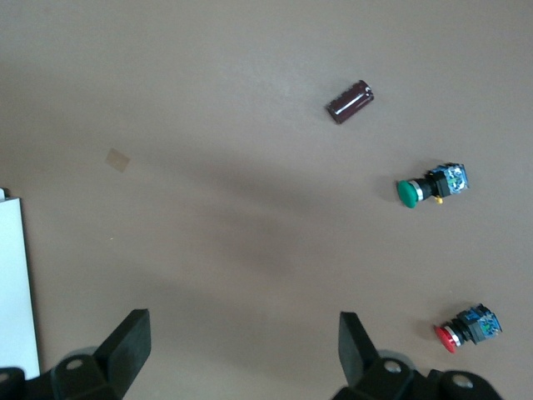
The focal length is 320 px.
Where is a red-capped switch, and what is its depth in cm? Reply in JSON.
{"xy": [467, 327], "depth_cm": 45.3}
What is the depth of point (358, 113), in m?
0.416
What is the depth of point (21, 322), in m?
0.471
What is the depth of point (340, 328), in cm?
14.4
